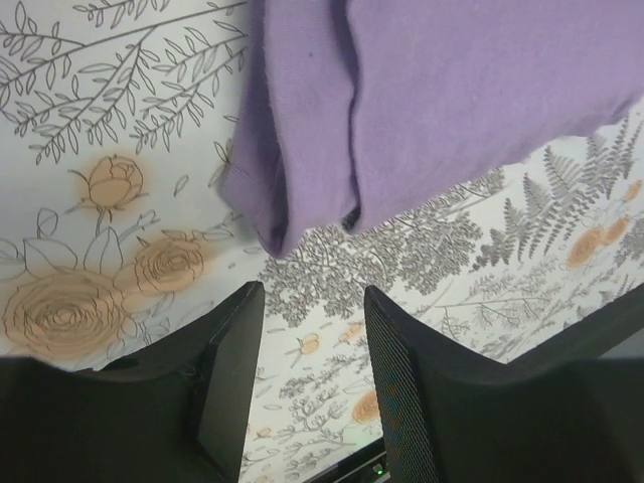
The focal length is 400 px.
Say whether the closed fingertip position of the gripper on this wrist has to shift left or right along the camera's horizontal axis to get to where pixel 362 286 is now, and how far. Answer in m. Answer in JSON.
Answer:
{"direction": "right", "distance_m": 0.028}

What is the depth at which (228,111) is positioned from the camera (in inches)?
5.42

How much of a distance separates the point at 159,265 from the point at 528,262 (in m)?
0.26

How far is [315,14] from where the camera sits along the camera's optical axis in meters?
0.12

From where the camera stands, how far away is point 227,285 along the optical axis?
0.576 ft

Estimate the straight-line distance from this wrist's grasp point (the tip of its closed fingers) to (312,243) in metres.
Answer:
0.04

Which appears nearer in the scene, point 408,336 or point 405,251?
point 408,336

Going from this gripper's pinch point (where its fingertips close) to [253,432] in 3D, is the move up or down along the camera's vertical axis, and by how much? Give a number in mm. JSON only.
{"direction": "down", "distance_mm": 97}

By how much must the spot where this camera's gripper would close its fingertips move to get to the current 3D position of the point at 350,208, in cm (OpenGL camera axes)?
(1.7, 3.3, -1.8)

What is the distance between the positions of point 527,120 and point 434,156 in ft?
0.18

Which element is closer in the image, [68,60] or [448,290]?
[68,60]

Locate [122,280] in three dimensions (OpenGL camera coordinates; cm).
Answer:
(-7.4, -1.4, -15.1)

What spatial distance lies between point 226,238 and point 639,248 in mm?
419

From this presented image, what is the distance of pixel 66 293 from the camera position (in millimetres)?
144

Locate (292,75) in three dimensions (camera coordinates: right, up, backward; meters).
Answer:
(-0.007, 0.053, -0.123)

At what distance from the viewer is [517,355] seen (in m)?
0.38

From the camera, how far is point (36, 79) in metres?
0.11

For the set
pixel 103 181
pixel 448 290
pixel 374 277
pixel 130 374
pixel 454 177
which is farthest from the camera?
pixel 448 290

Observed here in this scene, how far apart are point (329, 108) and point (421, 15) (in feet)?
0.16

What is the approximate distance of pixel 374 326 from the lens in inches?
4.66

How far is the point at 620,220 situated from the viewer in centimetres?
33.2

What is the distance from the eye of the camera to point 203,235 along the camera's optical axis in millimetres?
158

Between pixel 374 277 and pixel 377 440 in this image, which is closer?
pixel 374 277

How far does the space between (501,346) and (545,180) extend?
0.17m

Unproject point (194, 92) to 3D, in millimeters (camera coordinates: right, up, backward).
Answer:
(-39, 50, -129)

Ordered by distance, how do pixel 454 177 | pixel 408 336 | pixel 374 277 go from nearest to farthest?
pixel 408 336 → pixel 454 177 → pixel 374 277

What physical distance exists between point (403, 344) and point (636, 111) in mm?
279
